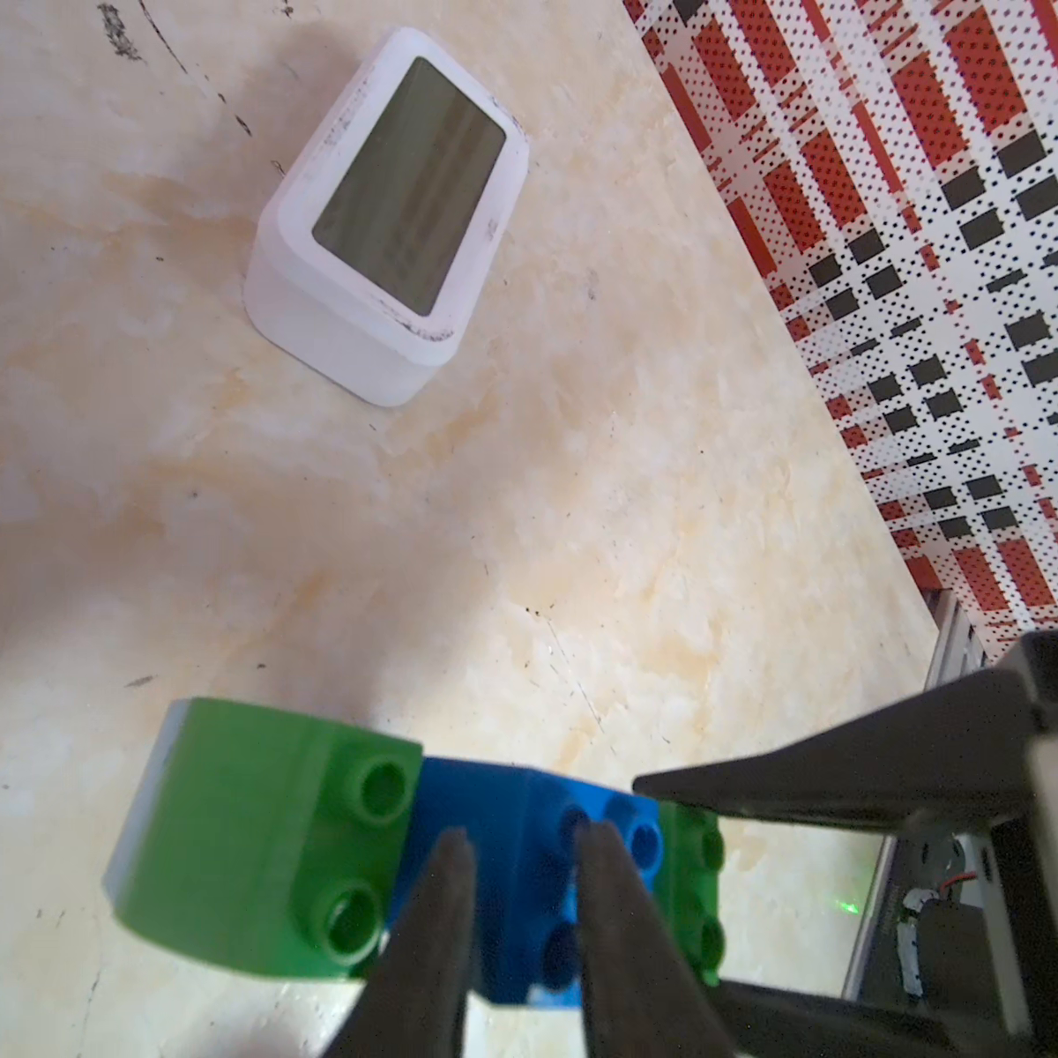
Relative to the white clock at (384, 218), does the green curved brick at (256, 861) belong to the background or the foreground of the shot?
the foreground
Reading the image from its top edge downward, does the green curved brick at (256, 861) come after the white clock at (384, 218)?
yes
